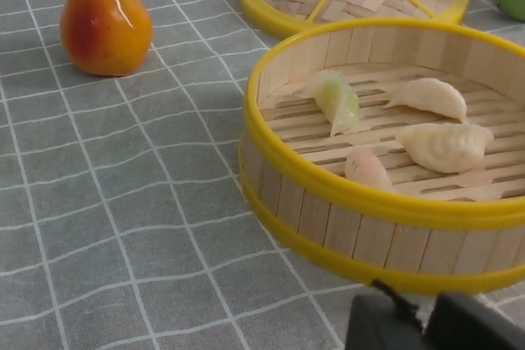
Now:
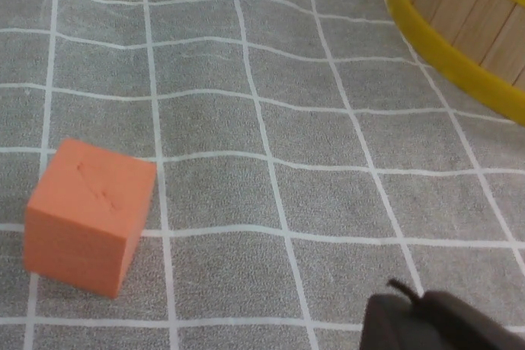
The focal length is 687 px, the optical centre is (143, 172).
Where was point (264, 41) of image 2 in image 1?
[149, 273]
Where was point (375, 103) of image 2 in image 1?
[250, 303]
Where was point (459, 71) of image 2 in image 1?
[310, 252]
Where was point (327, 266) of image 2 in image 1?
out of view
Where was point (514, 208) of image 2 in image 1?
out of view
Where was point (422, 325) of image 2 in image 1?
on the gripper
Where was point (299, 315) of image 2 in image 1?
out of view
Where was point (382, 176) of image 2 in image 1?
out of view
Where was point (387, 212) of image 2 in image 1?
out of view
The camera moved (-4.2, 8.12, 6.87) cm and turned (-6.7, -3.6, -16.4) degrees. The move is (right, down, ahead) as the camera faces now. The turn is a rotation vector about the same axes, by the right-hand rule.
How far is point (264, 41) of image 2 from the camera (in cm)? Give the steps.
In image 1: (149, 273)
Lens distortion: small
Corrected for the turn = (149, 273) rotated by (6.7, 3.6, 16.4) degrees = (174, 197)
Shift in y = 197 − 41 = 156 px
Pixels from centre = 197 − 172 = 25 px
Depth = (focal length × move down − pixels from centre × move ahead) ÷ shift = (687 × 8.12 − 25 × 6.87) ÷ 156 = (5578.44 − 171.75) ÷ 156 = 5406.69 ÷ 156 = 34.7 cm
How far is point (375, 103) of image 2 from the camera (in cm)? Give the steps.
In image 1: (250, 303)
Lens distortion: small
Corrected for the turn = (250, 303) rotated by (6.7, 3.6, 16.4) degrees = (262, 254)
Shift in y = 254 − 103 = 151 px
Pixels from centre = 254 − 172 = 82 px
Depth = (focal length × move down − pixels from centre × move ahead) ÷ shift = (687 × 8.12 − 82 × 6.87) ÷ 151 = (5578.44 − 563.34) ÷ 151 = 5015.1 ÷ 151 = 33.2 cm
